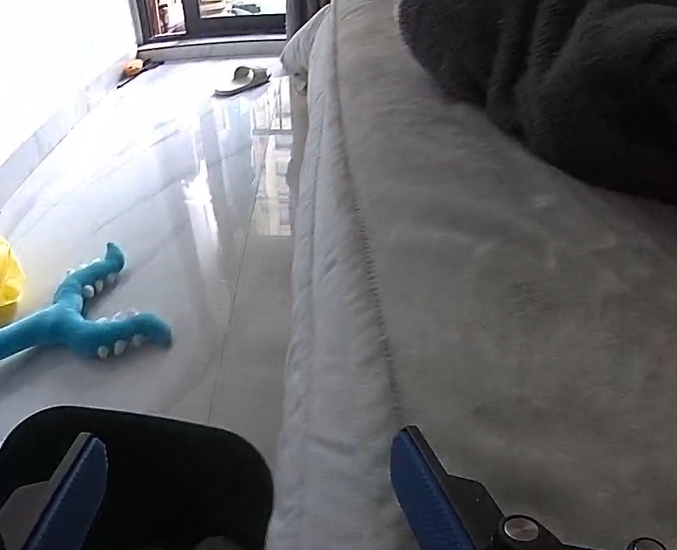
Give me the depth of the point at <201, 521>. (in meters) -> 0.454 m.
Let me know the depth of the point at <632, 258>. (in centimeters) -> 23.5 cm.
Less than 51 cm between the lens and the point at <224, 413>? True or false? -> False.
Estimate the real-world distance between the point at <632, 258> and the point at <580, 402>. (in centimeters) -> 12.1 cm.
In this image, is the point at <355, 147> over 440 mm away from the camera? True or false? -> False.
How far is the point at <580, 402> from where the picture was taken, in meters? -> 0.158 m.
